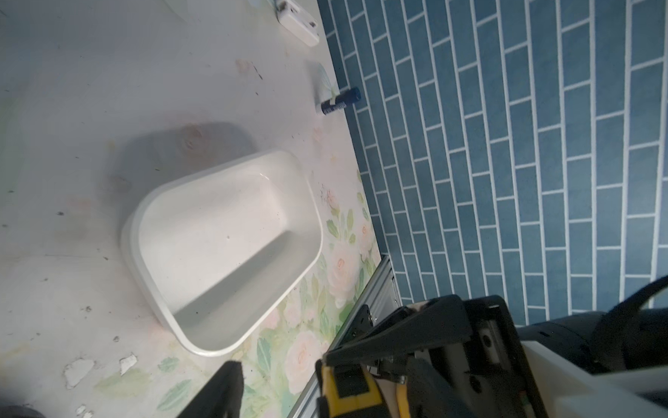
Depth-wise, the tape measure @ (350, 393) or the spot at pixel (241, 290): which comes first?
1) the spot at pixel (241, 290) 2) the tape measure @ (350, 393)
2

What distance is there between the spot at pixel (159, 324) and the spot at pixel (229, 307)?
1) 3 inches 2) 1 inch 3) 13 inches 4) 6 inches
1

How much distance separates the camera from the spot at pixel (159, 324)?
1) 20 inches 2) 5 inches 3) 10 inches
3

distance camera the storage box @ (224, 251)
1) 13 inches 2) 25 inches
1

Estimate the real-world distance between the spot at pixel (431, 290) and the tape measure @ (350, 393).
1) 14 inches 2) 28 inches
2

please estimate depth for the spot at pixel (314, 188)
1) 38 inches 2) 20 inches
2

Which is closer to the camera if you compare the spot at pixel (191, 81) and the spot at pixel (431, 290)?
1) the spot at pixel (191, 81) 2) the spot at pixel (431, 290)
1

